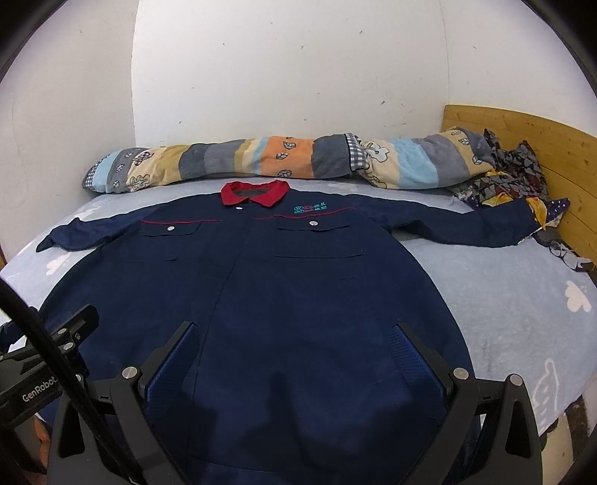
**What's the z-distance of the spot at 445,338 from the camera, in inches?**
6.3

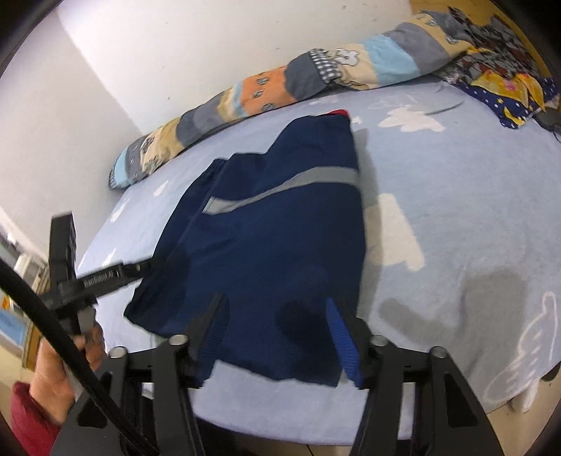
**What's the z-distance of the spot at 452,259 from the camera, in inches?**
5.9

